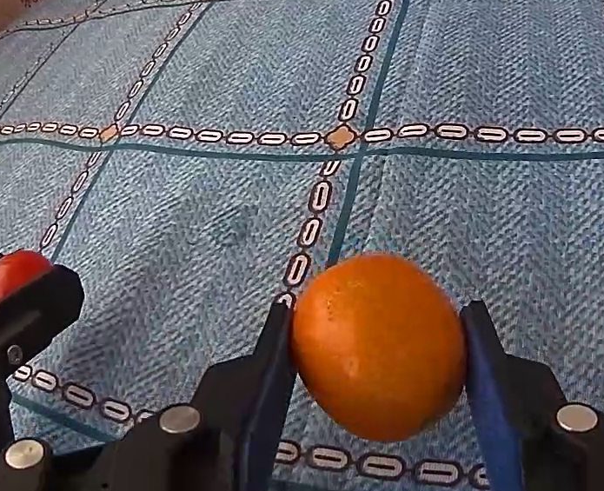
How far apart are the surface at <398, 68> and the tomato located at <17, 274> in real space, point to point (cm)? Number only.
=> 18.5
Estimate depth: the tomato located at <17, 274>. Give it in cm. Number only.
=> 15.2
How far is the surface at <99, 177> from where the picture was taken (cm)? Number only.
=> 24.8
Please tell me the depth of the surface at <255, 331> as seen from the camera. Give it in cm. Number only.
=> 18.2
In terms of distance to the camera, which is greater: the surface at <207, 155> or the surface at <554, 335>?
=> surface at <207, 155>
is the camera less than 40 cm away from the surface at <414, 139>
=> Yes.
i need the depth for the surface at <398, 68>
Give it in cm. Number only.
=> 23.8
